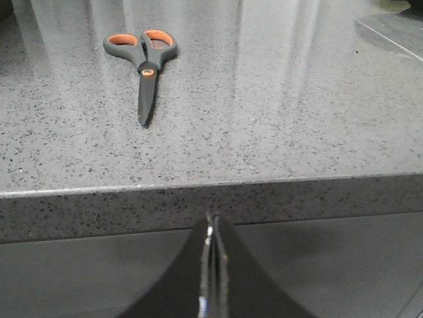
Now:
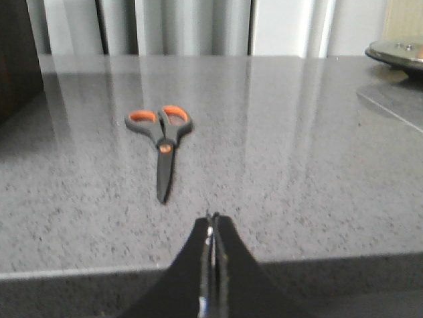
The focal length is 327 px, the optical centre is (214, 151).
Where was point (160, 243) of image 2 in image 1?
[142, 165]
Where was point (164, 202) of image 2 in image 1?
[146, 126]
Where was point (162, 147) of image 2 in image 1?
[144, 72]
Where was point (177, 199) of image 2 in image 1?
[161, 123]
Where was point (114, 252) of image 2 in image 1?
[91, 173]
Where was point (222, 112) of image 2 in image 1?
[211, 38]
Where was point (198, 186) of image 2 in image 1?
[183, 111]
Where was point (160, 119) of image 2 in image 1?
[143, 43]
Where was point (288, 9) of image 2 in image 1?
out of view
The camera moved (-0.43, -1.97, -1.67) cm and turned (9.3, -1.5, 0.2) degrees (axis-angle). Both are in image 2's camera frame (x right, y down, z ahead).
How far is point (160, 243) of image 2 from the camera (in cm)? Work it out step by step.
In image 1: (142, 165)
Lens distortion: small
Without the rotation = (142, 165) rotated by (-9.3, 1.5, -0.2) degrees = (150, 219)
Disparity in y = 219 − 243 = -24 px
Pixels from centre = 219 − 151 = 68 px
Depth = (focal length × move down − pixels from centre × move ahead) / disparity = (327 × (-1.97) − 68 × (-1.67)) / (-24) = (-644.19 − (-113.56)) / (-24) = -530.63 / (-24) = 22.1 cm
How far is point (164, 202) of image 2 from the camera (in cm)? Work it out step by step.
In image 1: (146, 126)
Lens distortion: small
Without the rotation = (146, 126) rotated by (-9.3, 1.5, -0.2) degrees = (155, 179)
Disparity in y = 179 − 202 = -23 px
Pixels from centre = 179 − 151 = 28 px
Depth = (focal length × move down − pixels from centre × move ahead) / disparity = (327 × (-1.97) − 28 × (-1.67)) / (-23) = (-644.19 − (-46.76)) / (-23) = -597.43 / (-23) = 26.0 cm
